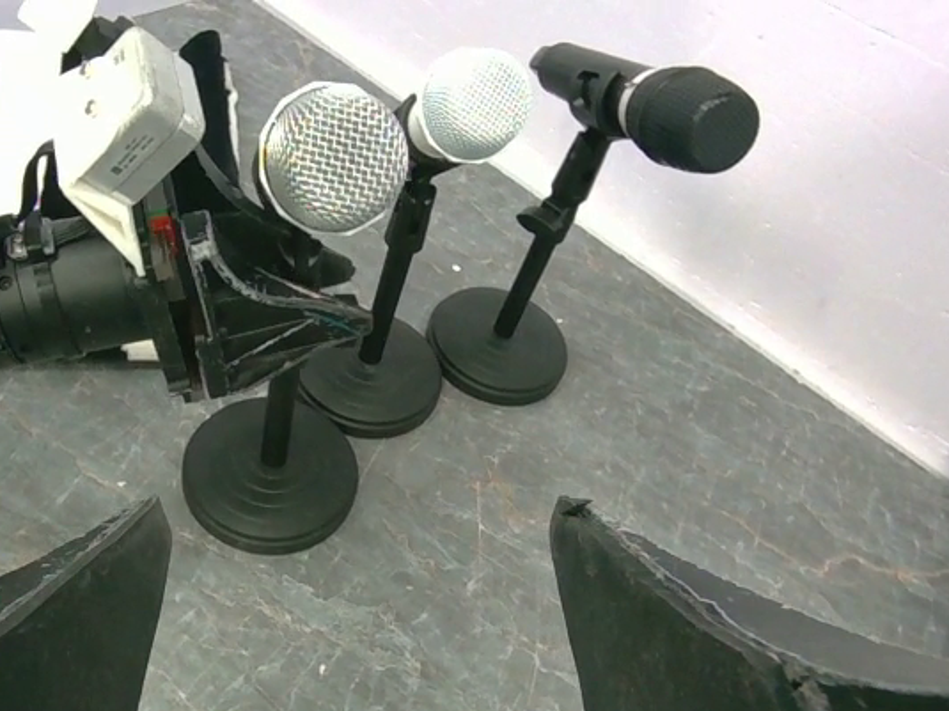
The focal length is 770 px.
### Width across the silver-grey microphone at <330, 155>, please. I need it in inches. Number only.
1.8

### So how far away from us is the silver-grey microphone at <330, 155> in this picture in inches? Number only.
9.5

